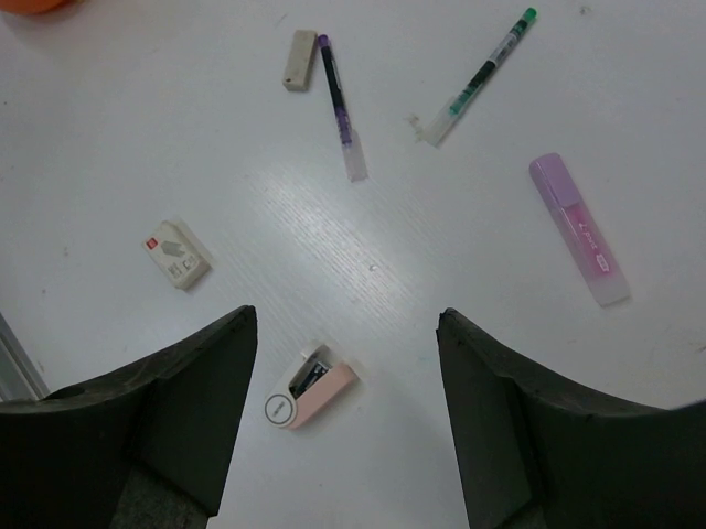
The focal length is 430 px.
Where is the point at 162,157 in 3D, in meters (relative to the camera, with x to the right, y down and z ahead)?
(-0.186, -0.097, 0.399)

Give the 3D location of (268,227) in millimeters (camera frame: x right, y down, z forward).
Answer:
(-79, -29, 366)

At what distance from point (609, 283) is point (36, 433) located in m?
0.33

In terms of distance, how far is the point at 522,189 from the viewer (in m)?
0.33

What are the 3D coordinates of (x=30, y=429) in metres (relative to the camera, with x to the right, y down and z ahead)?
(-0.038, 0.019, 0.049)

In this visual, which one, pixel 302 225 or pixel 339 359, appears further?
pixel 302 225

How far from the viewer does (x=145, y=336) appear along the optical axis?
367 mm

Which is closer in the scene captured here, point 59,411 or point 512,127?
point 59,411

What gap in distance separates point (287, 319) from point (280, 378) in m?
0.05

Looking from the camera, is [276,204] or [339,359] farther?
[276,204]

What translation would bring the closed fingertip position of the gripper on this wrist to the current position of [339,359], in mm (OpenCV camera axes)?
(-12, 57, 184)

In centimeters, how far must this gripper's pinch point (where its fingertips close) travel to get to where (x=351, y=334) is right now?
19.0

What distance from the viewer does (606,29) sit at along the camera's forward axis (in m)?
0.35

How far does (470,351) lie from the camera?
0.339 feet

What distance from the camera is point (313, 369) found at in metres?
0.32

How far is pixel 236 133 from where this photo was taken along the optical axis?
1.278ft

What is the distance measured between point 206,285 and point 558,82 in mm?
334

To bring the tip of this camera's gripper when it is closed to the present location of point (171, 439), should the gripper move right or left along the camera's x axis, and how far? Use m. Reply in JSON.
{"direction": "left", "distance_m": 0.032}

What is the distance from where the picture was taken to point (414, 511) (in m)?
0.30

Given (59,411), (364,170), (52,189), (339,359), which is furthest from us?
(52,189)

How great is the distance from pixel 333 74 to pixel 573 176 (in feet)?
0.71

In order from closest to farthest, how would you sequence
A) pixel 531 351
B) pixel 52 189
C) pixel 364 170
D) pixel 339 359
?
pixel 531 351
pixel 339 359
pixel 364 170
pixel 52 189

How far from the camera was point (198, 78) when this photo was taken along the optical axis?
40.9cm

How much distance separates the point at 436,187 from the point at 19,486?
0.32 metres

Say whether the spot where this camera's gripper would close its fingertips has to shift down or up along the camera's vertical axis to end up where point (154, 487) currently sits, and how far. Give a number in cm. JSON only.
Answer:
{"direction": "down", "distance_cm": 2.2}

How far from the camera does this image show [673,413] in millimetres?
40

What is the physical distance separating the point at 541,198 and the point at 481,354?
265 millimetres
